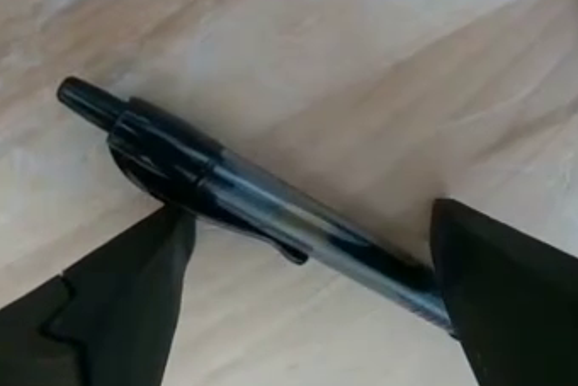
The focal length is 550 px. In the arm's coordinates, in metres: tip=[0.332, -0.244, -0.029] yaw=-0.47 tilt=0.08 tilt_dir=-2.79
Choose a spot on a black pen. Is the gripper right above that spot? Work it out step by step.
Black pen: pixel (254, 208)
Where the gripper would land: (300, 219)
Error right in the picture: about -0.008 m
Error up in the picture: about 0.015 m
Picture right, in the arm's axes = (cos(yaw), sin(yaw)) = (cos(-0.47), sin(-0.47)) = (0.892, -0.453)
Picture up, in the arm's axes = (-sin(yaw), cos(yaw)) = (0.453, 0.892)
Move = error right * picture right + error up * picture up = -0.008 * (0.892, -0.453) + 0.015 * (0.453, 0.892) = (0.000, 0.017) m
Goal = tip + move = (0.332, -0.244) + (0.000, 0.017) = (0.332, -0.227) m
Length of the move = sqrt(0.000^2 + 0.017^2) = 0.017 m
Lined up (within 0.02 m)? 0.017 < 0.02, so yes
